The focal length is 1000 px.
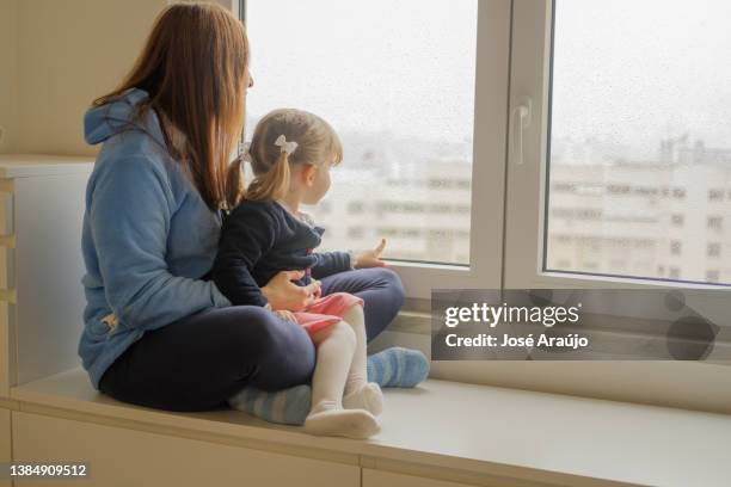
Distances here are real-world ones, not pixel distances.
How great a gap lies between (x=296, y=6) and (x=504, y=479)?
1041 mm

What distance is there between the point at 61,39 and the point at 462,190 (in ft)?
3.03

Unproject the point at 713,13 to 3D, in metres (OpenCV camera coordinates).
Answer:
(0.59, -0.39, 1.69)

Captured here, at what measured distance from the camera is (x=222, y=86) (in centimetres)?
169

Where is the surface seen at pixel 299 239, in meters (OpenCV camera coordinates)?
(-0.11, -0.01, 1.71)

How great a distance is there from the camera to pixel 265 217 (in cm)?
165

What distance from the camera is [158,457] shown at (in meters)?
1.69

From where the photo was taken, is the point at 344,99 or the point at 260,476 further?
the point at 344,99

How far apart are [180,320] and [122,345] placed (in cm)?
12

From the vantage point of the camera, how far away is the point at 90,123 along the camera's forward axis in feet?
5.45

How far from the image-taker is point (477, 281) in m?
1.93

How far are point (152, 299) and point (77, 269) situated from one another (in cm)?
38

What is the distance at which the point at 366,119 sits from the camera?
6.50 feet

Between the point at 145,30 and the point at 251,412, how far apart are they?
0.86 metres

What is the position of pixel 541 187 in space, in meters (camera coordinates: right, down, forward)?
(0.32, -0.10, 1.85)

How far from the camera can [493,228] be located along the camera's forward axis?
1.90 meters

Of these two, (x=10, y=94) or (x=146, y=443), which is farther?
(x=10, y=94)

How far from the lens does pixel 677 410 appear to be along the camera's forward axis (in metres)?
1.77

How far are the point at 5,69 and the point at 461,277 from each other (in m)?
1.08

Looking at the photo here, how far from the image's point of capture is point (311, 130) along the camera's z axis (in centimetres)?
171
